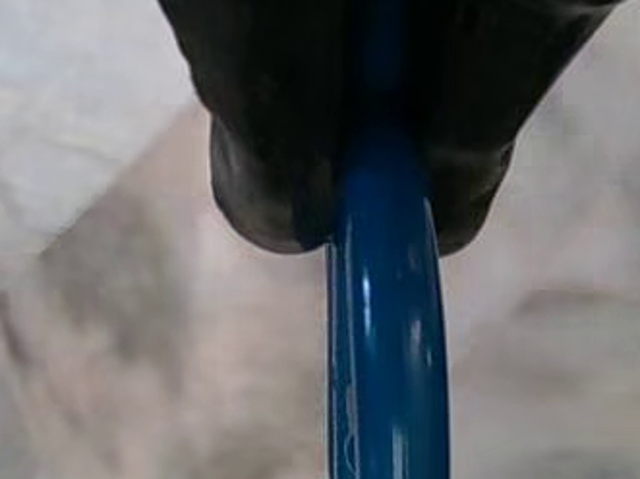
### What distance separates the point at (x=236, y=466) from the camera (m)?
0.645 meters, roughly.

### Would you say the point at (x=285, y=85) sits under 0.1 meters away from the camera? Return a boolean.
True

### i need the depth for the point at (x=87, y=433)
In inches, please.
Roughly 25.4 inches from the viewpoint.

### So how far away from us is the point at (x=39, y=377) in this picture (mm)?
Estimated at 639 millimeters.

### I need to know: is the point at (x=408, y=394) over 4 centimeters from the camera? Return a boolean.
True

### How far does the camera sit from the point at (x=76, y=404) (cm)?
Close to 64.2 centimeters.

